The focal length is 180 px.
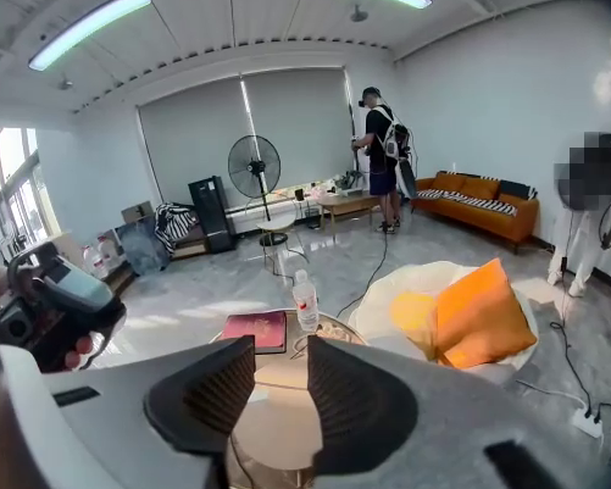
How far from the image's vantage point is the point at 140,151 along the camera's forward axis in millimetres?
2042

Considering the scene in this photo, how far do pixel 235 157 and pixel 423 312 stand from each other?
241.2cm

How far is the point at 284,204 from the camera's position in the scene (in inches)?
117.99

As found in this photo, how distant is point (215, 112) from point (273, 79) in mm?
1078

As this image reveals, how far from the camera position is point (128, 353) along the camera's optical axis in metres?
0.941

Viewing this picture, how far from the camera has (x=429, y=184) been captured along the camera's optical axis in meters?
2.675

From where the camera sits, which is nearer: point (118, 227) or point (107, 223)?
point (118, 227)

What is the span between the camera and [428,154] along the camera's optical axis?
2.717 metres

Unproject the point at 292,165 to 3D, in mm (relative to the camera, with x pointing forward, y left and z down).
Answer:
(2960, 203, -1334)

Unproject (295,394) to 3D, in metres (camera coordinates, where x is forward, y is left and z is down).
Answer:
(0.617, 0.022, 0.603)

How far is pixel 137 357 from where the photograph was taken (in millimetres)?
914

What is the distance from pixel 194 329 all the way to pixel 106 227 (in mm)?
3006

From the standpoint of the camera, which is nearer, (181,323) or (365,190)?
(181,323)

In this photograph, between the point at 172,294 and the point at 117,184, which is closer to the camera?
the point at 172,294

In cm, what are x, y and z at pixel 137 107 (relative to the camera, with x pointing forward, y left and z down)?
(181.8, 260.6, -227.0)

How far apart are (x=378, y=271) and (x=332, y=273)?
427 mm

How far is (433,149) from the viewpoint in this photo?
2.598 metres

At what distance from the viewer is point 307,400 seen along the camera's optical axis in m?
0.591

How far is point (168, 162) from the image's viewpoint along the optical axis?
2.367 m

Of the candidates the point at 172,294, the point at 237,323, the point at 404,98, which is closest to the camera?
the point at 237,323

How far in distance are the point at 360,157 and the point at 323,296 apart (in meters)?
2.735

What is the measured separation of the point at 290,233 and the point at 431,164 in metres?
2.657

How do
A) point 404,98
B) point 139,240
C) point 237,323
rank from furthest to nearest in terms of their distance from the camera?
point 404,98 → point 139,240 → point 237,323
